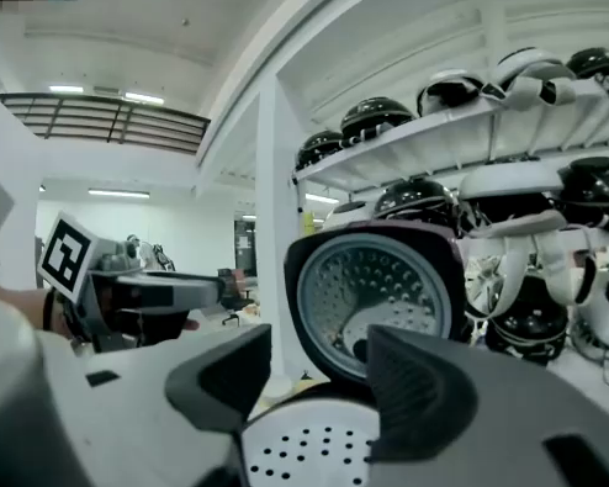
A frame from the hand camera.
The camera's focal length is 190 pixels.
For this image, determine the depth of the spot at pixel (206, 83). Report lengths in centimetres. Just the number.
339.4

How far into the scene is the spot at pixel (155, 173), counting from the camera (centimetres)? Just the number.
285.5

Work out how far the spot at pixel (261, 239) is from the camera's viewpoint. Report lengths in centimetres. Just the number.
106.4

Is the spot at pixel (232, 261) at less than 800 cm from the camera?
Yes

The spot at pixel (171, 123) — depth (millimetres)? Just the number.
2628

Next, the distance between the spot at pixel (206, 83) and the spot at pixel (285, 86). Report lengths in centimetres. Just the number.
433.3

